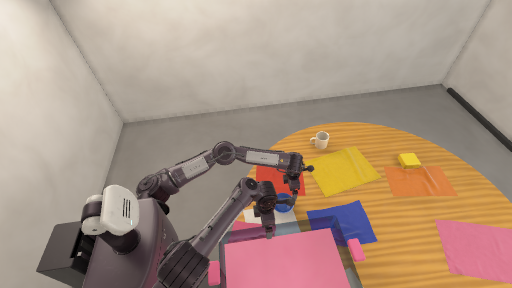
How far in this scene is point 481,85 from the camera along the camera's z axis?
8.678 ft

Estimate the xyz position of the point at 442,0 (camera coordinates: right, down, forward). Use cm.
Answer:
(175.7, -135.2, 237.5)

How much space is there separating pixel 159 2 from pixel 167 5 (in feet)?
0.207

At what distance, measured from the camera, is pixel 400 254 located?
1159 millimetres

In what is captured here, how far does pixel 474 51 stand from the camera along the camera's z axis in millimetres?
2672

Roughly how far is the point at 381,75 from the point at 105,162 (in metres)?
3.114

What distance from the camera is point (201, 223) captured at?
6.791 feet

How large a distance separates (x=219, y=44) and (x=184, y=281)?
2.254 m

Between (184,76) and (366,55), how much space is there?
194.1 cm

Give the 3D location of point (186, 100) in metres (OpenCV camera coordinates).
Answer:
(-0.777, -0.486, 2.818)

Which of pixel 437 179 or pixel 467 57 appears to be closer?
pixel 437 179

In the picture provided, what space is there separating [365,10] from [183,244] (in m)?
2.596

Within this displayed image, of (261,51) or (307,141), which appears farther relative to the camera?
(261,51)

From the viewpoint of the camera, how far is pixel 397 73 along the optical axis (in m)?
2.941

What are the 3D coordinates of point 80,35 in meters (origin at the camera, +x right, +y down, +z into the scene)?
(-1.511, -0.934, 2.170)

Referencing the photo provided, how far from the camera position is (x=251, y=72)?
2.667 meters

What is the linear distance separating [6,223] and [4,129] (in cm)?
52.6

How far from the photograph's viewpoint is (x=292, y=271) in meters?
1.111

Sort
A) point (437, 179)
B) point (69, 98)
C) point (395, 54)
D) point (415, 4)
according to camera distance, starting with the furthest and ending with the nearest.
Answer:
point (395, 54), point (415, 4), point (69, 98), point (437, 179)

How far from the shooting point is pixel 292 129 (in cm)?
273.9

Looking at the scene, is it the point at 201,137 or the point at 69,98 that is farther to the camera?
the point at 201,137

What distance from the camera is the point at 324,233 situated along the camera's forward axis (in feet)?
3.987

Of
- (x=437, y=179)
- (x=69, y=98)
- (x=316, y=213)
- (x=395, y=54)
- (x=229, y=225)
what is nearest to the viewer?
(x=229, y=225)
